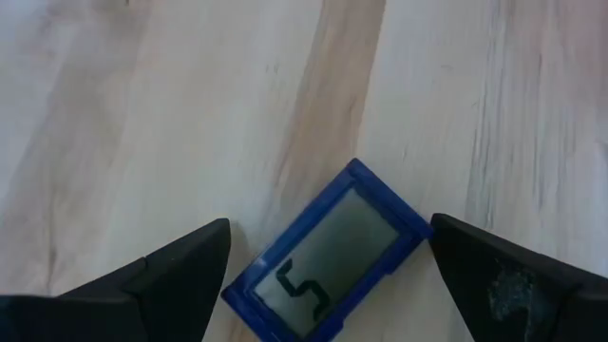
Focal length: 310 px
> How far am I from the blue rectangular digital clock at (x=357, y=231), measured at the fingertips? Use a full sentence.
The gap between the jaw tips and the blue rectangular digital clock at (x=357, y=231) is about 1.0 centimeters.
